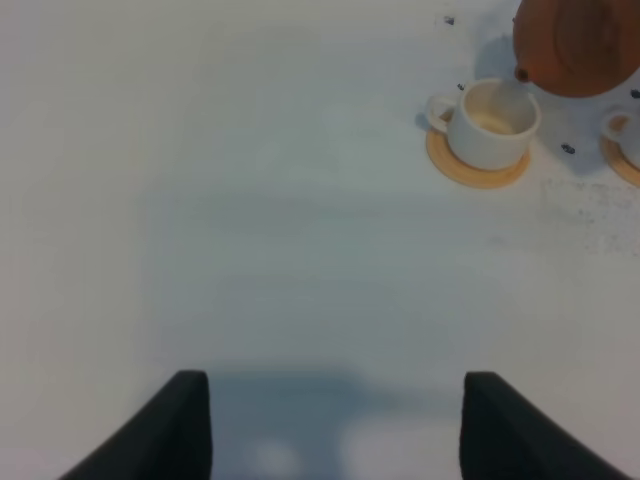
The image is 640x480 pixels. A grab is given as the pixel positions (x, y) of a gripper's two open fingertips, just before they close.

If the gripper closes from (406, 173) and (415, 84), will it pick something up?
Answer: No

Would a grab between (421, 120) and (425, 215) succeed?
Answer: No

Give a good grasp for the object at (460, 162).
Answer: [[420, 105], [527, 167]]

